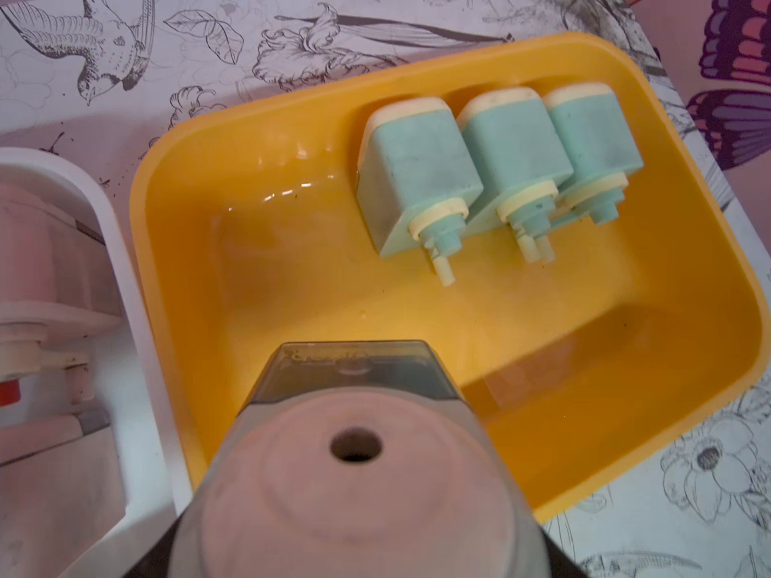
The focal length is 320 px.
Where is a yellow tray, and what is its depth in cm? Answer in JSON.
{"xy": [592, 350], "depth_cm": 25.1}
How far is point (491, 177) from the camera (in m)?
0.176
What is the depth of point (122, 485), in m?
0.192
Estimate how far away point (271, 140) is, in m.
0.192
